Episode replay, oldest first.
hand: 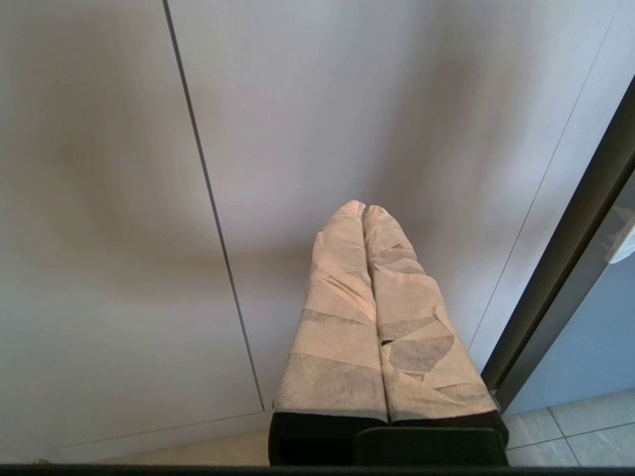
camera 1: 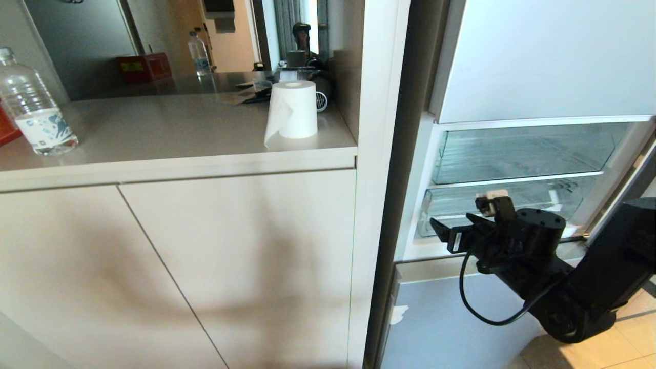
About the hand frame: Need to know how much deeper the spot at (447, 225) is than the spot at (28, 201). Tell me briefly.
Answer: Roughly 16.4 centimetres.
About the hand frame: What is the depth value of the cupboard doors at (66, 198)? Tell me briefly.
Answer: I'd estimate 44.8 centimetres.
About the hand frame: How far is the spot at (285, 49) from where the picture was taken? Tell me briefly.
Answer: The spot at (285, 49) sits about 39.0 centimetres away.
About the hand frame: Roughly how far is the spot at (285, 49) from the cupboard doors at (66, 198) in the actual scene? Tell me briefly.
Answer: I get 27.0 centimetres.
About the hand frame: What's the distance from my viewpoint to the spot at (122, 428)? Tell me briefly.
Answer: Maybe 82.7 centimetres.
